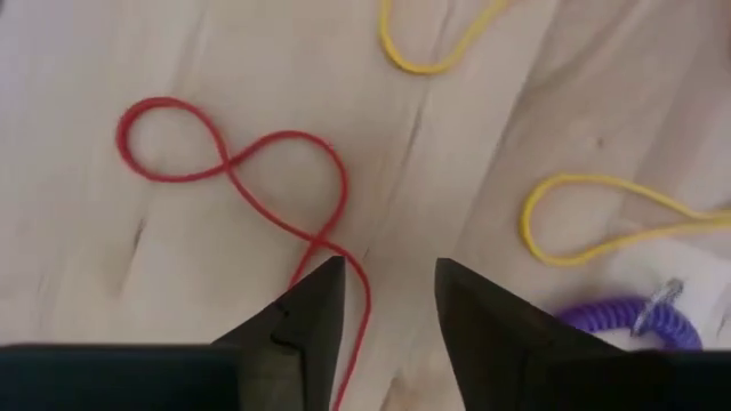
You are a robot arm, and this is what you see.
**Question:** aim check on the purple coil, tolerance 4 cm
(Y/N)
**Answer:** N

